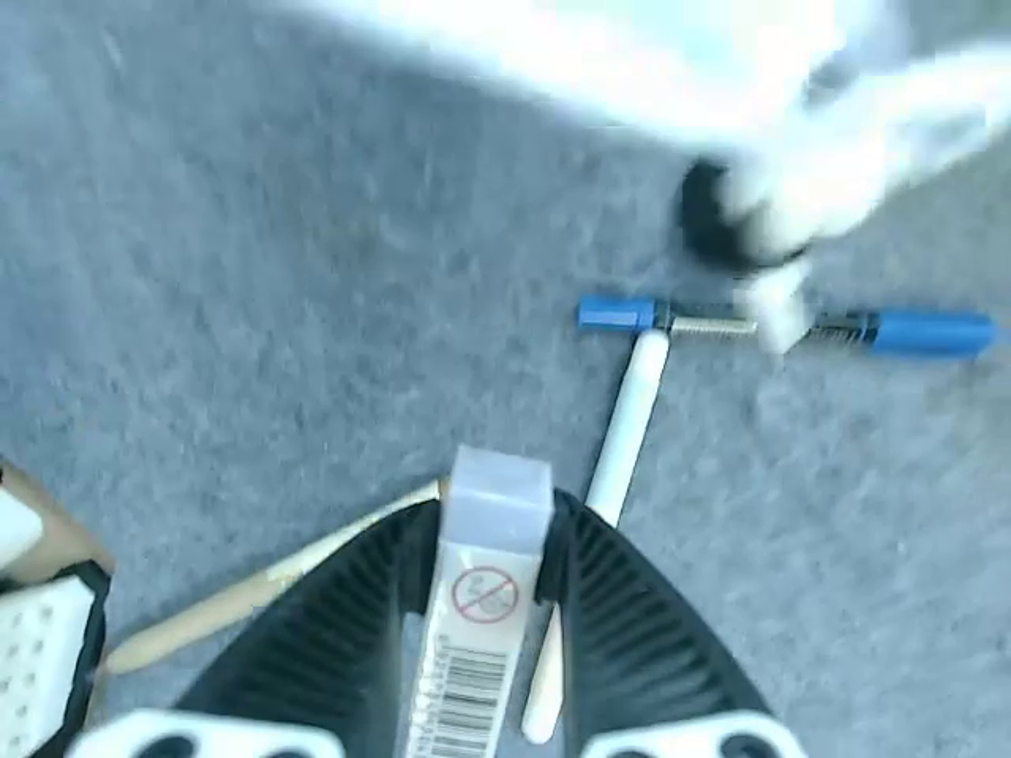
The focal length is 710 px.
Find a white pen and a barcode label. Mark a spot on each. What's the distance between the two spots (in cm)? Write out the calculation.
White pen: at (613, 457), depth: about 24.1 cm
Barcode label: at (482, 626), depth: about 12.2 cm
Offset across the image: about 4.1 cm
Depth offset = 24.1 - 12.2 = 11.9 cm
Total distance = sqrt(offset across the image^2 + depth offset^2) = sqrt(4.1^2 + 11.9^2) = 12.6 cm
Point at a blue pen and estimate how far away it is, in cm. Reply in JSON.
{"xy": [929, 333], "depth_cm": 24.0}
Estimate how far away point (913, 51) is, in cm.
24.5
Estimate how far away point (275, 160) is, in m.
0.242
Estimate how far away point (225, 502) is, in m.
0.247
